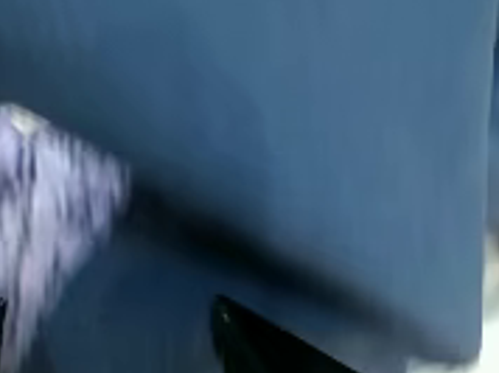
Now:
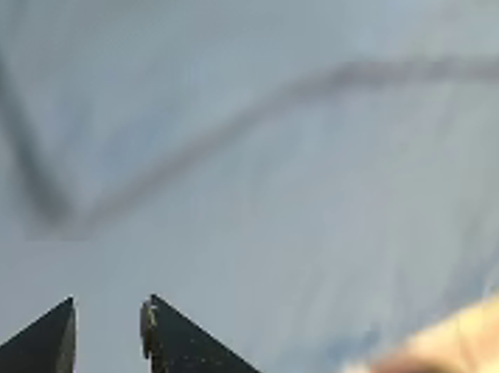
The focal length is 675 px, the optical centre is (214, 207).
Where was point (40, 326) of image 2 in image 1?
on the gripper
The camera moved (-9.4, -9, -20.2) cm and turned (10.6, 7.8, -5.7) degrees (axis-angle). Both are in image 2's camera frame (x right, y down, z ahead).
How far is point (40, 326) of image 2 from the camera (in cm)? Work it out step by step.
In image 1: it moves with the camera, so can't triangulate
Estimated depth ≈ 14.0 cm
